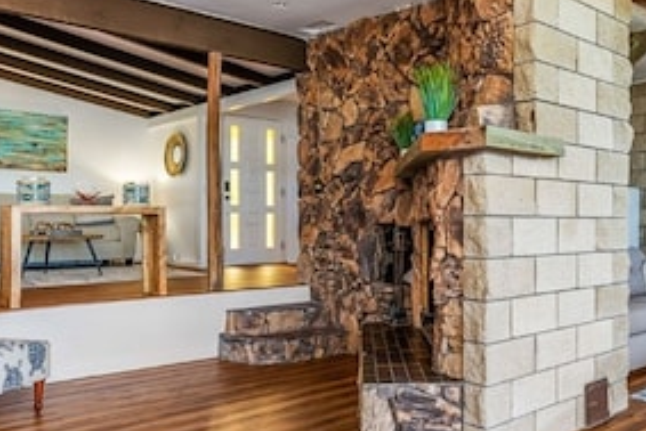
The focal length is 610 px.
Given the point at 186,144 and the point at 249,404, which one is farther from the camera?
the point at 186,144

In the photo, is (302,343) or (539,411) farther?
(302,343)

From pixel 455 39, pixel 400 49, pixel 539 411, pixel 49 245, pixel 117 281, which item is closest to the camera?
pixel 539 411

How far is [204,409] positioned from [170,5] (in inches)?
122

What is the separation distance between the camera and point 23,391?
172 inches

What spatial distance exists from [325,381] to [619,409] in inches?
76.0

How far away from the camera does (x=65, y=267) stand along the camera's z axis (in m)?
8.36

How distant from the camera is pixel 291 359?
4919 mm

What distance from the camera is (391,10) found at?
485 centimetres

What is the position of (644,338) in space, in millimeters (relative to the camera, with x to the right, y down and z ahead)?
(2352, 899, 4147)

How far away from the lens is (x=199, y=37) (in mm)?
5211

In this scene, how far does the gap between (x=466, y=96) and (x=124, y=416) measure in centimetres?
265

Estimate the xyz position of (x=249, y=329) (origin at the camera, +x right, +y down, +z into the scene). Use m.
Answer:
(-0.54, 0.93, 5.14)

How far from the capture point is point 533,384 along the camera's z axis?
2880 millimetres

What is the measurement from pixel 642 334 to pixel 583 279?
1443mm

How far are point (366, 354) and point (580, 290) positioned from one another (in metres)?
1.23

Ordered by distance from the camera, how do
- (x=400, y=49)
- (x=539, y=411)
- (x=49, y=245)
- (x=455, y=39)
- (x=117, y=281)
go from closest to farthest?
(x=539, y=411)
(x=455, y=39)
(x=400, y=49)
(x=117, y=281)
(x=49, y=245)

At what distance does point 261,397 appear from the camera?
13.0 feet

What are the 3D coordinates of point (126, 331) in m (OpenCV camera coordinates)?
(-1.39, 0.86, 4.79)

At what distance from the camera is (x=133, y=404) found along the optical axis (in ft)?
12.9

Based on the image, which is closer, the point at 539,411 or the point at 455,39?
the point at 539,411

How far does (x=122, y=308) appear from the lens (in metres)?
4.79

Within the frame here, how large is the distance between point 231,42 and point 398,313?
2.68 metres
